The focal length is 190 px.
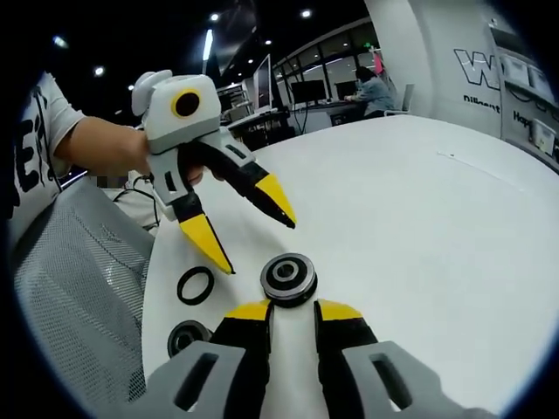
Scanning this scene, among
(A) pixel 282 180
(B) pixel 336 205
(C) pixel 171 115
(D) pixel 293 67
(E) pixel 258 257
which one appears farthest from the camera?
(D) pixel 293 67

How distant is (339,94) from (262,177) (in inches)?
131.77

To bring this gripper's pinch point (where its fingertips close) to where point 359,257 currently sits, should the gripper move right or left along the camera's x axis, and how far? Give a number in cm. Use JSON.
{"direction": "right", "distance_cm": 5.8}

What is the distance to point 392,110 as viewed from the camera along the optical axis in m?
1.50

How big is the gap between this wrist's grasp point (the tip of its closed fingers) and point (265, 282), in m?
0.02

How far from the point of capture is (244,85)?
3902mm

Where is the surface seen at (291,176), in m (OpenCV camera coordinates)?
(0.006, -0.067, 0.327)

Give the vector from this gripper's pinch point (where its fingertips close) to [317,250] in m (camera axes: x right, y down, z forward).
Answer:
(0.023, -0.028, 0.042)

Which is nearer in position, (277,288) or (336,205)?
(277,288)

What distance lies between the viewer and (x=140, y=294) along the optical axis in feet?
0.57

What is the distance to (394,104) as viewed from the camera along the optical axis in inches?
59.19

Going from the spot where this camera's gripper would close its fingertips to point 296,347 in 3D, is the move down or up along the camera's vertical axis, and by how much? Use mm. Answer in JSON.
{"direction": "down", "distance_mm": 25}

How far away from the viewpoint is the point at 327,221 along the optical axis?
0.20 metres

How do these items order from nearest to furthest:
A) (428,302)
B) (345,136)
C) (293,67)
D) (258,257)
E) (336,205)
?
(428,302)
(258,257)
(336,205)
(345,136)
(293,67)

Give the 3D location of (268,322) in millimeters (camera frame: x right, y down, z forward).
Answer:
(-10, 56, 84)

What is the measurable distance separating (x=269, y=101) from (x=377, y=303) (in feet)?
2.38

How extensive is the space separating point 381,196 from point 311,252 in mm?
122

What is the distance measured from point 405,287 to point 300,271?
8.3 cm

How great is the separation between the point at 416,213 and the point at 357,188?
0.306ft

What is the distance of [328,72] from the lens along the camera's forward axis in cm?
289.3

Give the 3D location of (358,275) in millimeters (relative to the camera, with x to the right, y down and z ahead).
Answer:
(56, 49, 134)

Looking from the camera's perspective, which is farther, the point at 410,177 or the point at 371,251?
the point at 410,177

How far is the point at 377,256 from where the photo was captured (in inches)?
5.64

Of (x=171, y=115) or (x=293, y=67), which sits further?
(x=293, y=67)

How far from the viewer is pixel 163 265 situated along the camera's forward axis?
196 mm

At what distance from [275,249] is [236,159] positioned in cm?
9.5

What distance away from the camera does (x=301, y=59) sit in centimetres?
308.8
